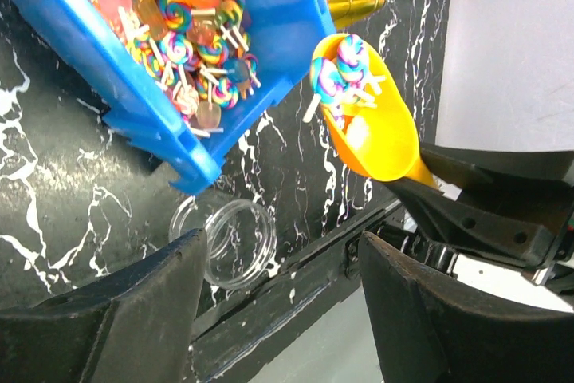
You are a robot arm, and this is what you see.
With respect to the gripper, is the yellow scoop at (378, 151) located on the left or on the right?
right
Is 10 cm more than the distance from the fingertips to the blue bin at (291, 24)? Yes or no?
no
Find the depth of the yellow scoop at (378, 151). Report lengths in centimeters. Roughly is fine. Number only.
26
